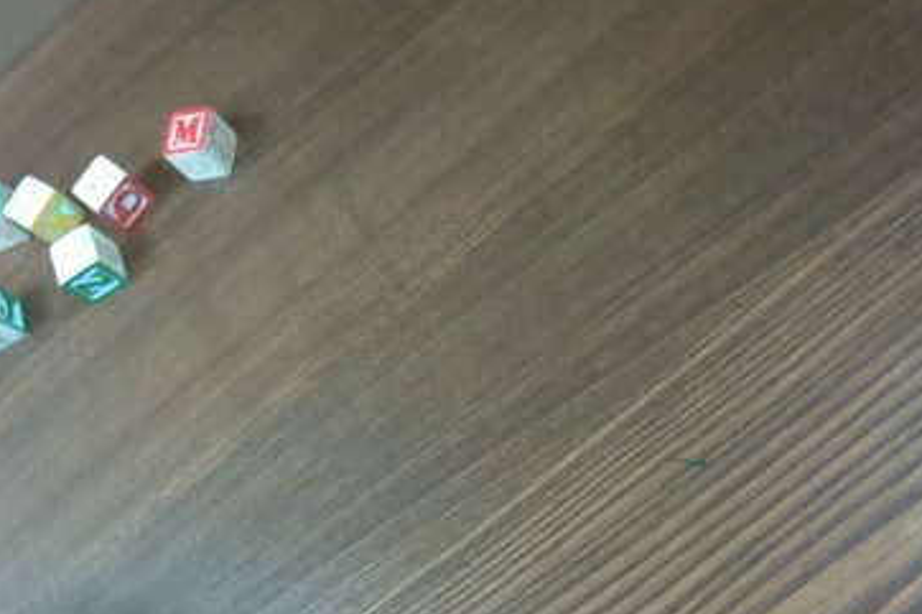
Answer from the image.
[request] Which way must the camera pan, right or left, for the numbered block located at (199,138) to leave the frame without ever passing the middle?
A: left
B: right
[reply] B: right
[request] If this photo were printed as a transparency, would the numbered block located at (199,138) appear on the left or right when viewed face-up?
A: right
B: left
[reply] B: left
